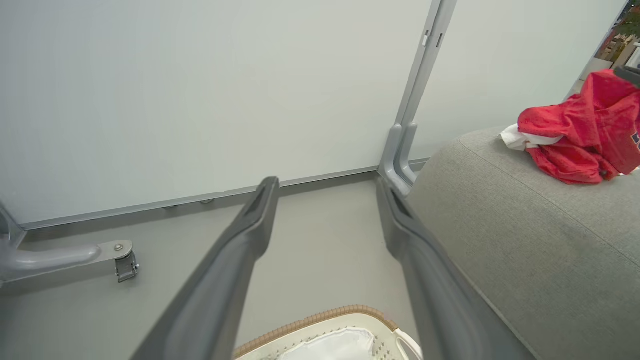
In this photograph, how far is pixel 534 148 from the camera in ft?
1.38

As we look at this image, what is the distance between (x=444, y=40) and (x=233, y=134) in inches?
24.58

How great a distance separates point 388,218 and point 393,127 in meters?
0.73

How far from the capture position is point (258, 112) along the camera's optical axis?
570 mm

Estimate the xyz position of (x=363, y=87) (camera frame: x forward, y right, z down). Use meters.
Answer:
(0.649, 0.114, -0.225)

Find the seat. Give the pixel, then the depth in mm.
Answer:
[525,240], 388 mm

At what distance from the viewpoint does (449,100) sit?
81.8cm

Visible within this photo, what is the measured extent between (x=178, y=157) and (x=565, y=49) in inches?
56.55

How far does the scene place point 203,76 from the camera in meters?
0.48

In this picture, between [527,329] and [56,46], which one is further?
[527,329]

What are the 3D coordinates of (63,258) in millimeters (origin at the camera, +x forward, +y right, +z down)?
(437, -493, 167)

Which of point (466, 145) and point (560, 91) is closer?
point (466, 145)

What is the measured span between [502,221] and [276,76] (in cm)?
52.4

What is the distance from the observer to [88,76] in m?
0.40

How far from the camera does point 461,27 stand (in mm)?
665

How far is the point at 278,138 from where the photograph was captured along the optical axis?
2.074 ft

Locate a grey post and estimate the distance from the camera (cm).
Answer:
(410, 125), 79.7 cm

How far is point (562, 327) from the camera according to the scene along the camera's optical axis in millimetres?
347

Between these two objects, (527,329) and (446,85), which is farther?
(446,85)
